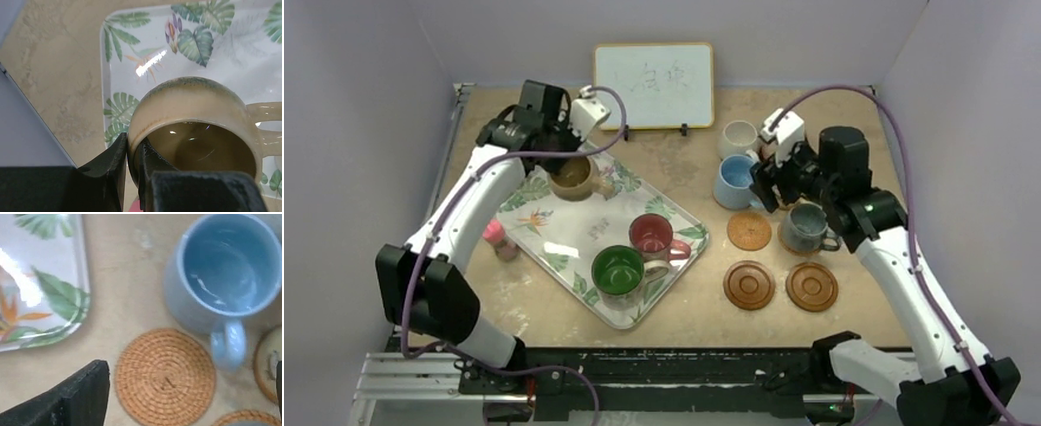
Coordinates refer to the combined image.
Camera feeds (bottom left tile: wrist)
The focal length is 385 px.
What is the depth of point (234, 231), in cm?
35.3
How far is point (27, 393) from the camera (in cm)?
35.9
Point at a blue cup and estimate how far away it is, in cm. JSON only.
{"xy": [226, 273], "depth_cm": 39.8}
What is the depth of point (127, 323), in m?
0.385
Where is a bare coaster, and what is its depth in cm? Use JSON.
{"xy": [160, 385], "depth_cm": 37.6}
